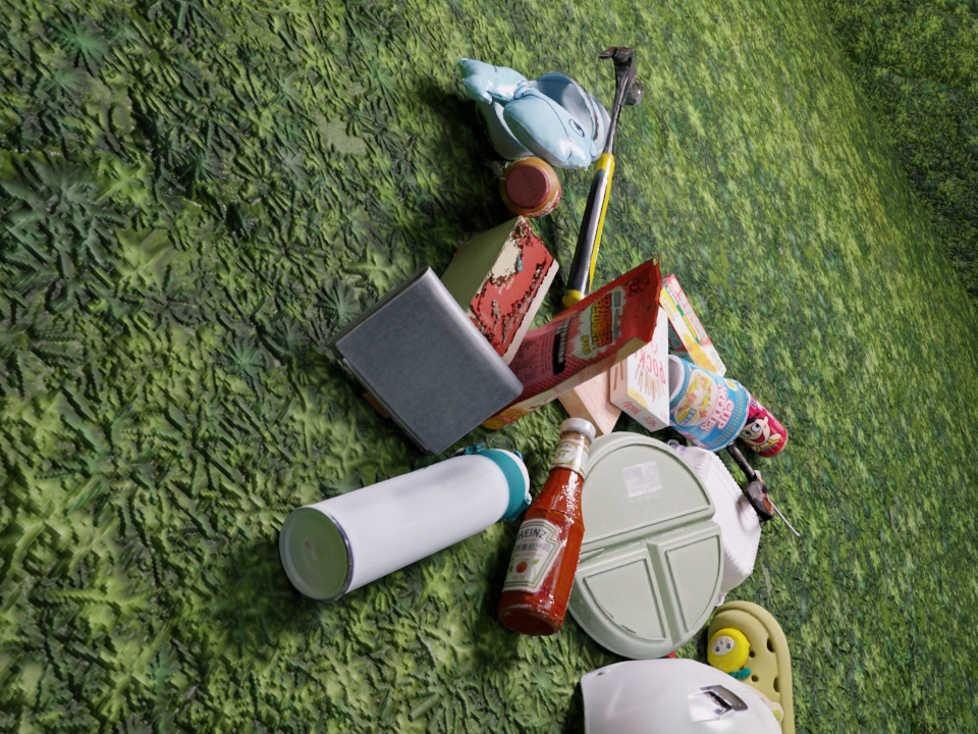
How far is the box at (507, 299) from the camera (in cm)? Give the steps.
Edges: (459, 246), (527, 331)
Real span across the view ≈ 9.8 cm
Span in pixels = √((527 − 459)² + (331 − 246)²) = 109 px
Focal length ≈ 930 px
Distance from the camera = focal length × real span / span in pixels = 930 × 9.8 / 109 = 83.6 cm
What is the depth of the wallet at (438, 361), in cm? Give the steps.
Edges: (378, 302), (477, 426)
Real span across the view ≈ 12.8 cm
Span in pixels = √((477 − 378)² + (426 − 302)²) = 159 px
Distance from the camera = focal length × real span / span in pixels = 930 × 12.8 / 159 = 74.9 cm
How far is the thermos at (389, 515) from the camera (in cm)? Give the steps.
Edges: (282, 566), (530, 483)
Real span across the view ≈ 20.1 cm
Span in pixels = √((530 − 282)² + (566 − 483)²) = 262 px
Distance from the camera = focal length × real span / span in pixels = 930 × 20.1 / 262 = 71.3 cm
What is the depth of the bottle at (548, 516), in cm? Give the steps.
Edges: (579, 418), (526, 634)
Real span across the view ≈ 20.1 cm
Span in pixels = √((579 − 526)² + (634 − 418)²) = 222 px
Distance from the camera = focal length × real span / span in pixels = 930 × 20.1 / 222 = 84.2 cm
